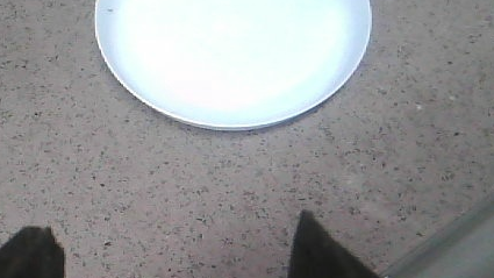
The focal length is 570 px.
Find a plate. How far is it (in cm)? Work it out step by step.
Location: (233, 15)
Edge pixels: (95, 20), (370, 20)
Apparent span = 370 - 95 = 275 px
Physical span: about 18.1 cm
Distance = focal length * physical span / apparent span = 570 * 18.1 / 275 = 37.5 cm
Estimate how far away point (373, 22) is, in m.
0.40
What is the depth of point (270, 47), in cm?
38.3
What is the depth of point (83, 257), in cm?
32.5
